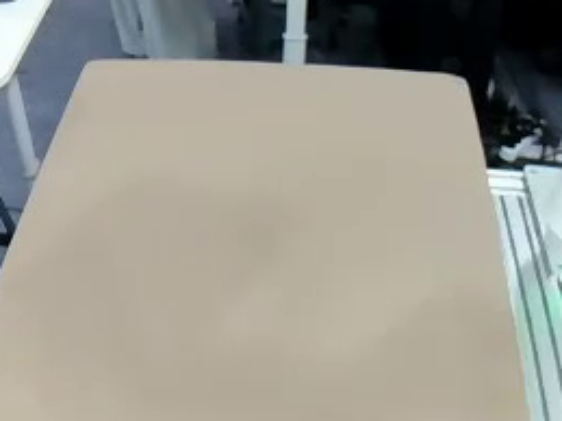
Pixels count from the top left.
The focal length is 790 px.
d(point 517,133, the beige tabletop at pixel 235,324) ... 1.88 meters.
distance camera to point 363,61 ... 2.80 meters.
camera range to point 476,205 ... 0.99 meters.
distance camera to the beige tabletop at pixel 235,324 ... 0.83 meters.
